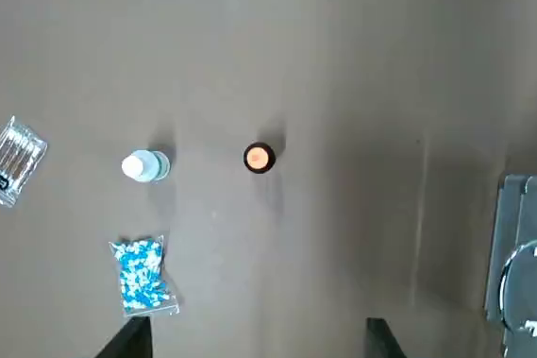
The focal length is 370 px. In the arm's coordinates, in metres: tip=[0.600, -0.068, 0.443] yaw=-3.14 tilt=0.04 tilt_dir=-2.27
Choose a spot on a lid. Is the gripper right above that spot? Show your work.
Lid: pixel (533, 276)
Going straight down, the gripper lands at: (273, 209)
Gap right in the image ~ 0.313 m
Gap up in the image ~ -0.063 m
Image right, in the arm's axes = (cos(yaw), sin(yaw)) = (cos(-3.14), sin(-3.14)) = (-1.000, -0.002)
Image up, in the arm's axes = (-sin(yaw), cos(yaw)) = (0.002, -1.000)
Move = gap right * image right + gap up * image up = 0.313 * (-1.000, -0.002) + (-0.063) * (0.002, -1.000) = (-0.313, 0.062) m
Target = tip + move = (0.600, -0.068) + (-0.313, 0.062) = (0.287, -0.006) m
Distance to move = sqrt((-0.313)**2 + 0.062**2) = 0.319 m
Lined up (within 0.02 m)? 0.319 >= 0.02, so no
